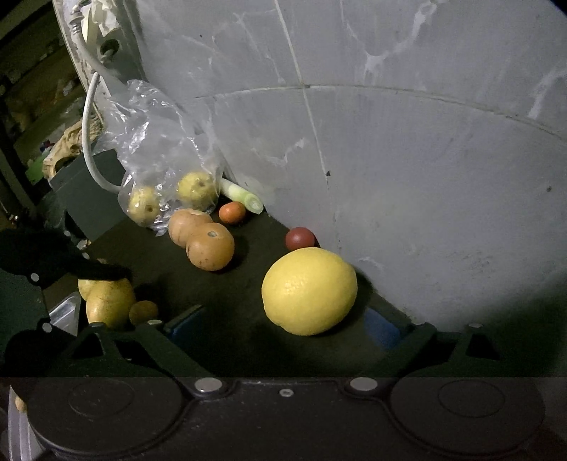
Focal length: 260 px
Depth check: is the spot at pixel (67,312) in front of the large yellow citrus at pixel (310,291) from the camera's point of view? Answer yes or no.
No.
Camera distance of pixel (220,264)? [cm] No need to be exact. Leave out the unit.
24
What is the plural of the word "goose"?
Geese.
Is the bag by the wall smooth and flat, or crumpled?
The bag is crumpled.
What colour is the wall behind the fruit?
The wall is grey.
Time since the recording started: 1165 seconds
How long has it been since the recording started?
It has been 1165 seconds since the recording started.
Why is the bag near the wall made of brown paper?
It isn't; it's clear plastic.
